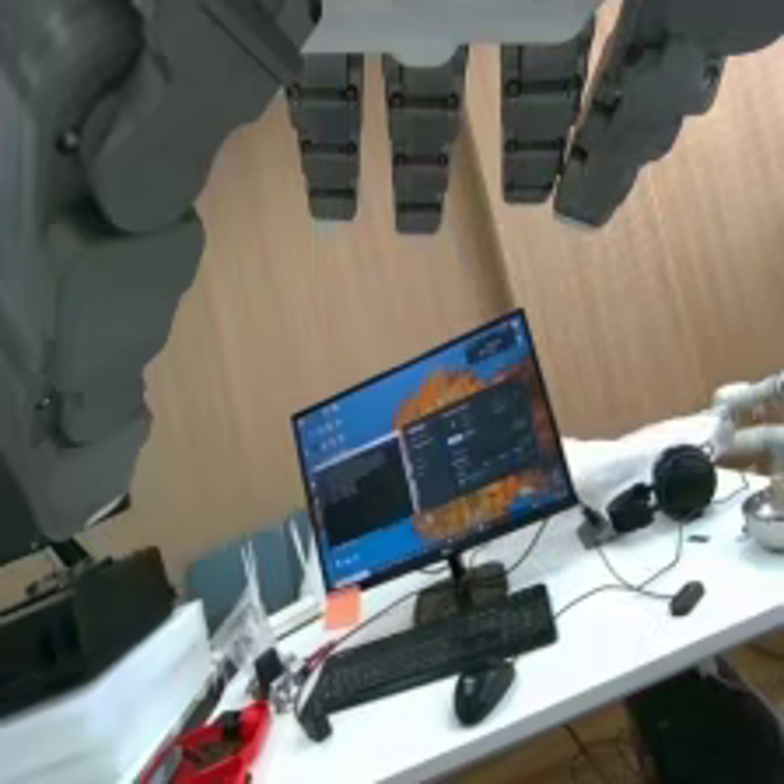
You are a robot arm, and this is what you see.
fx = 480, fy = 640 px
How long is the monitor in reality in centimeters? 54.0 centimeters
Check which of the keyboard and the monitor is farther from the camera. The monitor
